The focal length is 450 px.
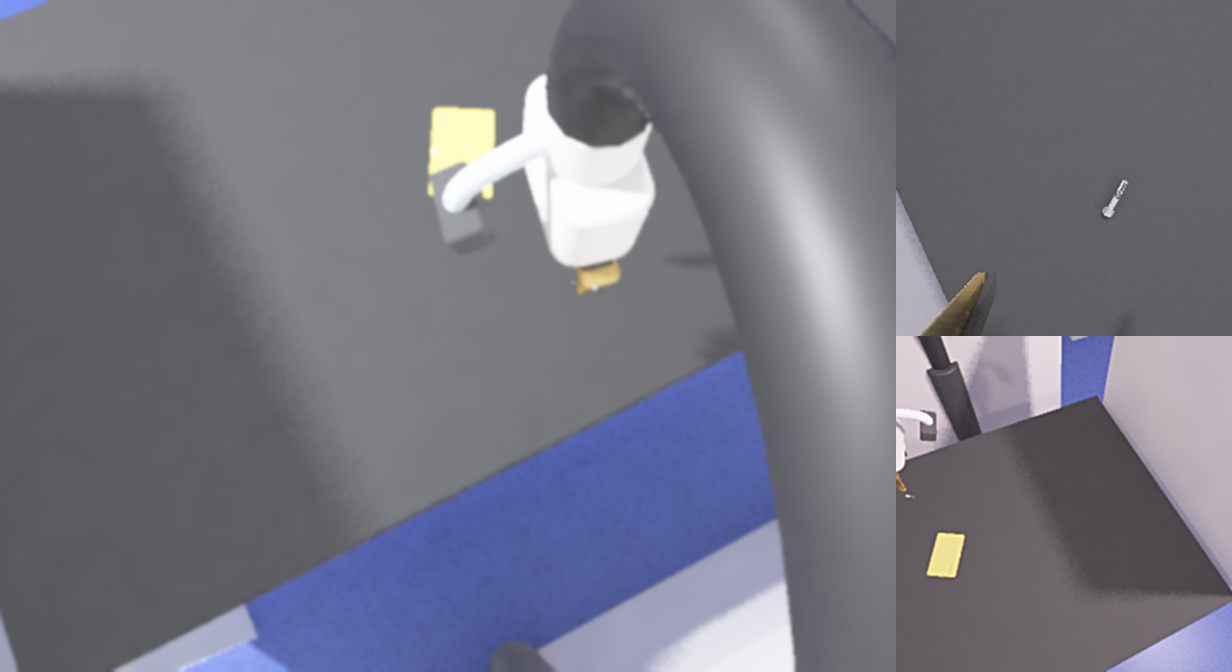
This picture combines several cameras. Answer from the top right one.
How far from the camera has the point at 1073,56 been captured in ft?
0.62

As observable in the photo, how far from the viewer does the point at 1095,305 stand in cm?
24.6

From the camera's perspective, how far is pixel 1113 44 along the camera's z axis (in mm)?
185

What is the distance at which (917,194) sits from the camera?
0.744ft

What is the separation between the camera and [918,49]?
7.68 inches

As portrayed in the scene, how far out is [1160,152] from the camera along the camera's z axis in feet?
0.67

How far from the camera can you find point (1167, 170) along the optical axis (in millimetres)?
208

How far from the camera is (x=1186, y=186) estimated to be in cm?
21.1

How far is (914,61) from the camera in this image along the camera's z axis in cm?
19.7
